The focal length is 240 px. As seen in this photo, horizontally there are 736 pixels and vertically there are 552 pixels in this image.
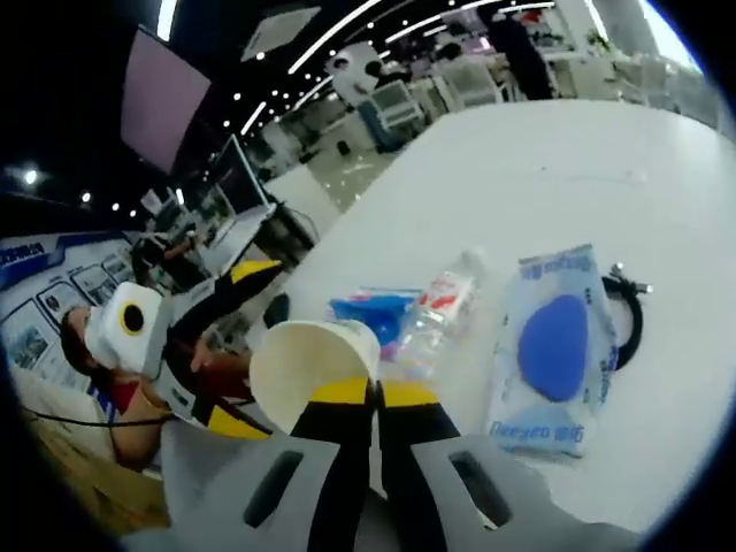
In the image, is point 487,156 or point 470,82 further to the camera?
point 470,82

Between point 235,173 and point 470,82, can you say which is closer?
point 235,173

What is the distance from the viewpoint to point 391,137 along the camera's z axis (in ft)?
9.969

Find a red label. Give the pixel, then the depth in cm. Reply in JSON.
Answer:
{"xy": [439, 305], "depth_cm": 25.3}

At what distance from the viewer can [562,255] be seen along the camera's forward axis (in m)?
0.216

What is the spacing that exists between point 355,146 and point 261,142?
2014 millimetres

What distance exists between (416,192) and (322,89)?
4.908m

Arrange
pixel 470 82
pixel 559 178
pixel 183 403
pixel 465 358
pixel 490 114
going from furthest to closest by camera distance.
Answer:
pixel 470 82, pixel 490 114, pixel 559 178, pixel 465 358, pixel 183 403

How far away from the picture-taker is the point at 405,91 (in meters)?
2.179

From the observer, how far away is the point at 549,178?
34.7 cm

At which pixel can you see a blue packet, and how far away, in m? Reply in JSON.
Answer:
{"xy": [374, 311], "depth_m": 0.328}

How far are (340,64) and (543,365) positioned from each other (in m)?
3.823

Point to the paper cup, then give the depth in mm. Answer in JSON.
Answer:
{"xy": [308, 366], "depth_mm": 122}

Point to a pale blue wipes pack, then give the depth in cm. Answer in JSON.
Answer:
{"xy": [552, 351], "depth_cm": 17.9}

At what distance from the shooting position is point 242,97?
10.830 ft

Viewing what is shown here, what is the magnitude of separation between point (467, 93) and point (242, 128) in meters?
4.457

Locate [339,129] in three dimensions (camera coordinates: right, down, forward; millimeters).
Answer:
(-669, -2852, 4280)

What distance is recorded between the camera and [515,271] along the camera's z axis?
0.922ft

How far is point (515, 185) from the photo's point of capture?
385mm

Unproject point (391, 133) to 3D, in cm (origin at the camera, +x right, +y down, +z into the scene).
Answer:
(25.4, -190.3, 299.6)

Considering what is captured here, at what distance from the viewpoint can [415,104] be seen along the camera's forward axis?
7.501 ft
